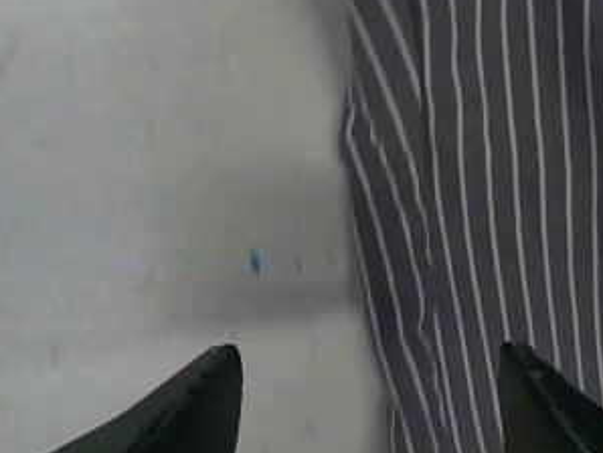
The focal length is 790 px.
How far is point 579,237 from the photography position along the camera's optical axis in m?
0.19

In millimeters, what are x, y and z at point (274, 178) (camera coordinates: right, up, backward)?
(-6, 11, -186)

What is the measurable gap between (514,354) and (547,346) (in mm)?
75

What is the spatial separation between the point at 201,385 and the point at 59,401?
89 millimetres

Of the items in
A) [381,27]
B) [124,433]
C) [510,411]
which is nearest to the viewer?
[124,433]

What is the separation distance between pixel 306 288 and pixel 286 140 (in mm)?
36

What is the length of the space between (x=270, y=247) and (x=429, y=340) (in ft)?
0.15

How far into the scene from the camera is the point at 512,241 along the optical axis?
0.19m

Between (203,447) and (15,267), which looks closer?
(203,447)

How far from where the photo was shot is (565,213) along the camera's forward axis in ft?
0.63

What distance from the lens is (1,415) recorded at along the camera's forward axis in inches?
7.75

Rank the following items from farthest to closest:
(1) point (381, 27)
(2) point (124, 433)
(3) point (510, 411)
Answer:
(1) point (381, 27) > (3) point (510, 411) > (2) point (124, 433)

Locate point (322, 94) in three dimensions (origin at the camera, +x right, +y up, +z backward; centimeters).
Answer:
(0.5, 3.0, -18.1)

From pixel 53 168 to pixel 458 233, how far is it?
0.09m

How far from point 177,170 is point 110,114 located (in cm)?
1.9

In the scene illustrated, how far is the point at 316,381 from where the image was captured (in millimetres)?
199

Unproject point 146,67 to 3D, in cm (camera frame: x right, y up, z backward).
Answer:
(-3.3, 3.5, -17.8)

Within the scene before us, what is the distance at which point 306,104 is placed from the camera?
0.596 ft

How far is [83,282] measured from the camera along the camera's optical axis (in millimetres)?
190

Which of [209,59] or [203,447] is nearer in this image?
[203,447]

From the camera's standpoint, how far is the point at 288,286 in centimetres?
19.3

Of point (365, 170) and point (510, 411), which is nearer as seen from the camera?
point (510, 411)

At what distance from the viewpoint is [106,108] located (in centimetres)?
18.0
